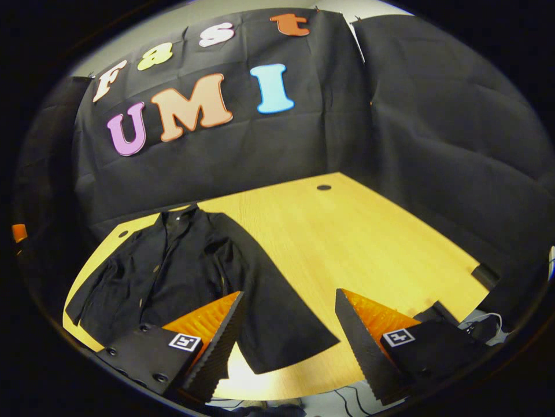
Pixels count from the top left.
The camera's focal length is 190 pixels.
1. How much distance separates the camera from the table at (357, 243) in cm? A rough figure will do.
The table at (357, 243) sits about 35 cm away.
2. Give me the depth of point (261, 131). Measure in cm. A rough figure will do.
Depth: 77 cm.
3. Taking depth into account, what's the distance between point (326, 122) and the garment at (172, 272) in cm? A rough figure will do.
Looks like 85 cm.
4. If I drew a straight line from the table at (357, 243) to point (152, 279), how long would it be in cm? A rough figure will do.
43 cm or so.
5. What's the distance from my viewpoint to the garment at (172, 272) in cm? A rough figure will do.
Somewhere near 33 cm.
6. Depth check: which is nearer the camera, point (152, 279) or point (147, 128)?
Point (152, 279) is closest.
7. What's the front-to-back distance from point (412, 245) to point (389, 140), relative to the camera in cm? A rough figure will do.
I'd say 42 cm.
8. Check which of point (404, 215) and point (326, 122) is farther from the camera.
Point (326, 122) is the more distant one.
